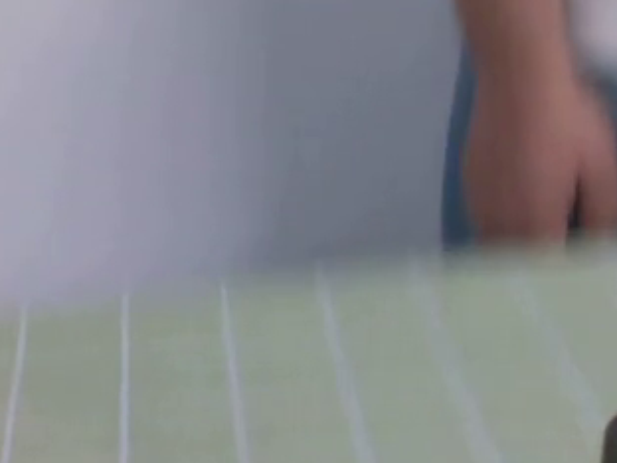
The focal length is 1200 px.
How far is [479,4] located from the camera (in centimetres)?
61.8

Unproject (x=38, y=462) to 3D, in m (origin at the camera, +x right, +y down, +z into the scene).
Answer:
(-0.112, 0.096, 0.491)

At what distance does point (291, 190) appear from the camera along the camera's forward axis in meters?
0.861

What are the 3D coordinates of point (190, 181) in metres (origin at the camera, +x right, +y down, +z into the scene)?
(-0.083, -0.036, 0.844)

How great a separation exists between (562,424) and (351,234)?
0.383m

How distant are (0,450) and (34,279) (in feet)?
1.197

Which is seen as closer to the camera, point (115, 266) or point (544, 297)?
point (544, 297)

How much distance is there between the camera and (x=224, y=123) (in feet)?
2.729

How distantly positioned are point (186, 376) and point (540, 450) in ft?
0.523

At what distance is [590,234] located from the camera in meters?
0.681

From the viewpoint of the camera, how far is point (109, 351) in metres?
0.564

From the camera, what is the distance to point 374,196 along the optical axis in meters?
0.872

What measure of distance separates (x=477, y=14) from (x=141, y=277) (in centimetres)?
35.2

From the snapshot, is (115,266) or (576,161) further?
(115,266)

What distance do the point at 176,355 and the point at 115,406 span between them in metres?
0.046

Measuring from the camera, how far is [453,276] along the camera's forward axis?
62.5 cm

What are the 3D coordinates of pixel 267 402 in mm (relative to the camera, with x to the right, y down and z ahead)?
(-18, 76, 528)

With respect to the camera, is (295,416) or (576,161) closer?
(295,416)

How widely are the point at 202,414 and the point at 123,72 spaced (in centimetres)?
34.9

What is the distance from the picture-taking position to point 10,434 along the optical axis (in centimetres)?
50.7

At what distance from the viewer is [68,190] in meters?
0.831

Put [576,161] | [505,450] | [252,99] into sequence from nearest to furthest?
[505,450], [576,161], [252,99]

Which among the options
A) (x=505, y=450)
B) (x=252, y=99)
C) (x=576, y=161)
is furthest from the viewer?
(x=252, y=99)
